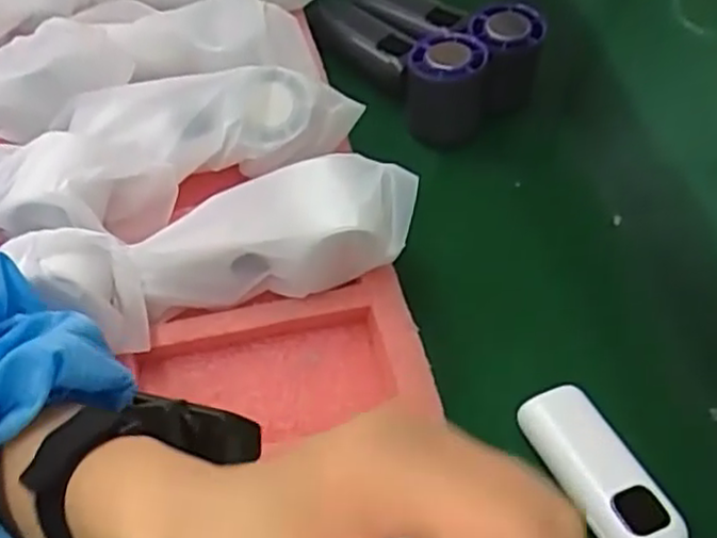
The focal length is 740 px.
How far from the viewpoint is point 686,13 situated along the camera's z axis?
682 mm

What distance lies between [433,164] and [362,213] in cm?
16.8

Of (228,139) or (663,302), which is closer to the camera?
(228,139)

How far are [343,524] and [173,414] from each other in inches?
5.98

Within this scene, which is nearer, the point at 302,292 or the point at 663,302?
the point at 302,292

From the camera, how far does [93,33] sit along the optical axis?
48.1cm

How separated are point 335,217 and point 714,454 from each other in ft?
1.71

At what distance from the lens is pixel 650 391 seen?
750mm

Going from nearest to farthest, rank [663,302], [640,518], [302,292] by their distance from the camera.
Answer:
[640,518], [302,292], [663,302]

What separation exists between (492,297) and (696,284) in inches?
6.73

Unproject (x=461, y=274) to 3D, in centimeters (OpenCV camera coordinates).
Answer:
(8.8, 0.6, 67.2)

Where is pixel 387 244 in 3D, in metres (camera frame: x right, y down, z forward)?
(0.015, -0.013, 0.430)

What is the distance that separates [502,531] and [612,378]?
2.045 feet

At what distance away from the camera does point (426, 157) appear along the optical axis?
56.4 centimetres

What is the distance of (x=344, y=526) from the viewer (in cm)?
18.4

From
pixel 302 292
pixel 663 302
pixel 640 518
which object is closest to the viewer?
pixel 640 518

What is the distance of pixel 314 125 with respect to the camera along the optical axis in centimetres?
46.9

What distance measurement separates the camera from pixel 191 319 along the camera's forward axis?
0.43 metres

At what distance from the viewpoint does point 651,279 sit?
701 millimetres

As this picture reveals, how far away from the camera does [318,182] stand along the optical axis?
0.43 m

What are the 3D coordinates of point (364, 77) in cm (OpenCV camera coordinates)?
(0.2, -14.4, 57.9)

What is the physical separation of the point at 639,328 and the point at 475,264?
6.95 inches

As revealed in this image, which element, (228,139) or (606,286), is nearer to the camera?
(228,139)
